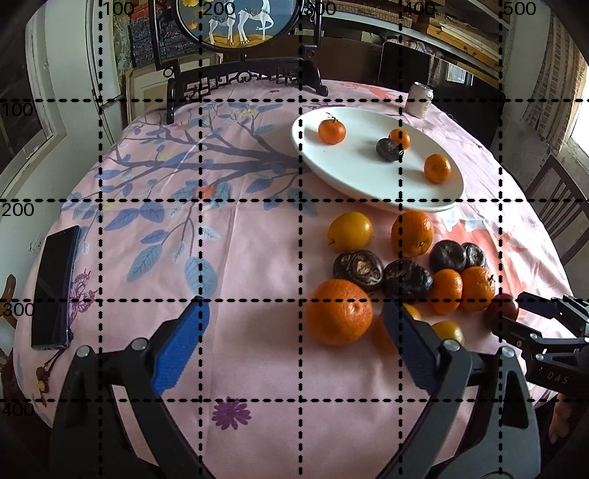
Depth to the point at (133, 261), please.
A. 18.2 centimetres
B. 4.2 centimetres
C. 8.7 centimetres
A
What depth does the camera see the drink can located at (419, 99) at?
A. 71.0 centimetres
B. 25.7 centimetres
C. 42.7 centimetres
C
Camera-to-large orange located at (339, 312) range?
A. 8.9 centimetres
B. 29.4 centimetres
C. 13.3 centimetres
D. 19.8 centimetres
C
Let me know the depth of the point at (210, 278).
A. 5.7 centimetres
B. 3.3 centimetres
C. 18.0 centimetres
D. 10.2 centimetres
C
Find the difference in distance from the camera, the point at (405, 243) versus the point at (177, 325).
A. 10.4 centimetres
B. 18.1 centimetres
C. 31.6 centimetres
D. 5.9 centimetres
A
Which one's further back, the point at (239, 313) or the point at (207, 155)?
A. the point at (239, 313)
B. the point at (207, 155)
B
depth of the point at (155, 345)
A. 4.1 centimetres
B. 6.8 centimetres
B
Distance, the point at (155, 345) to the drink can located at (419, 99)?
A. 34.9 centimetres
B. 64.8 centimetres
B
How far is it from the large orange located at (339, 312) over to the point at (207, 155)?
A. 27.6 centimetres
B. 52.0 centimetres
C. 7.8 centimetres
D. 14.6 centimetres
A
